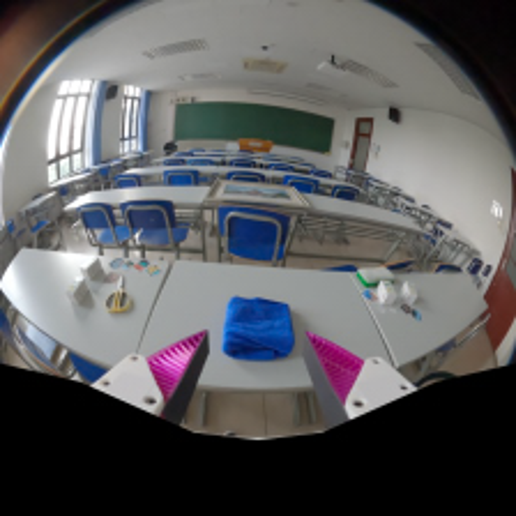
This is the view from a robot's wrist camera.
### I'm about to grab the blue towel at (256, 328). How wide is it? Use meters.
~0.140 m

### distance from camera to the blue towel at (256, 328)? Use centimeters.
~40.6 cm

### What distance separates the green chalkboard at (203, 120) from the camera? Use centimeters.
~547.9 cm

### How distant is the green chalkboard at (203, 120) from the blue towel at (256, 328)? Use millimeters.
~7188 mm

